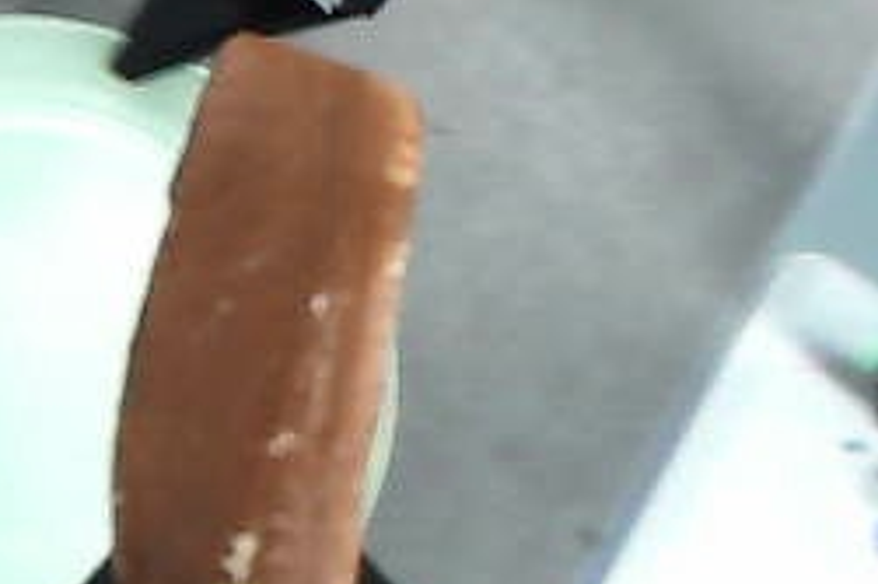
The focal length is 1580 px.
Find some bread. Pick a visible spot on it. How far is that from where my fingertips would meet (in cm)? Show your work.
Where the fingertips would meet: pixel (248, 565), depth ≈ 12.3 cm
Bread: pixel (267, 319), depth ≈ 9.5 cm
Forward = object depth - fingertip depth = 9.5 - 12.3 = -2.8 cm
Right of the fingertips ≈ 0.1 cm
Down from the fingertips ≈ -2.1 cm
Distance = sqrt(forward^2 + right^2 + down^2) = sqrt((-2.8)^2 + 0.1^2 + (-2.1)^2) = 3.5 cm
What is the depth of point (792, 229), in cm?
63.3
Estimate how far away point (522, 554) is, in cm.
49.9
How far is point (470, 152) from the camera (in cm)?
59.9
